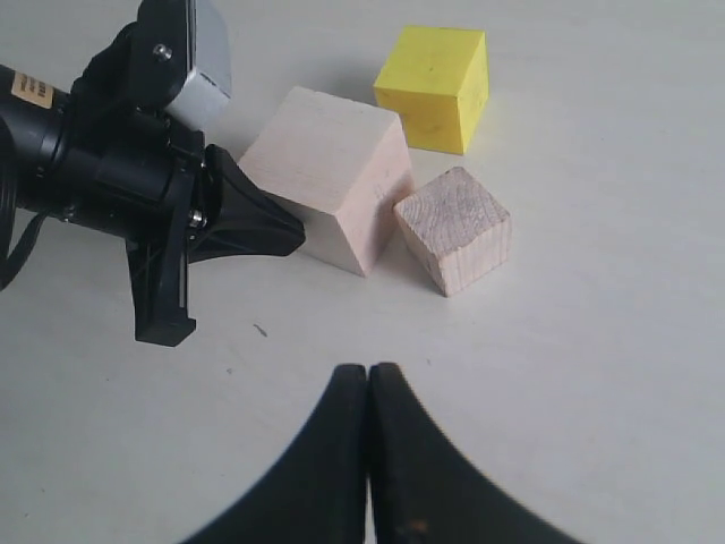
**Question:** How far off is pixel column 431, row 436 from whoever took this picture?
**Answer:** I'd say 8.6 cm.

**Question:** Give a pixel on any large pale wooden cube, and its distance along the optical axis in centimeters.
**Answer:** column 330, row 170, 32.4 cm

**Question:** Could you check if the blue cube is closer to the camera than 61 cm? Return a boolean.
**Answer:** I can't tell, because I don't see any blue cube.

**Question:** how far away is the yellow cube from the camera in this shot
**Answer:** 36.5 cm, roughly.

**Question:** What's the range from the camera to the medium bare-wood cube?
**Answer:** Approximately 31.9 cm.

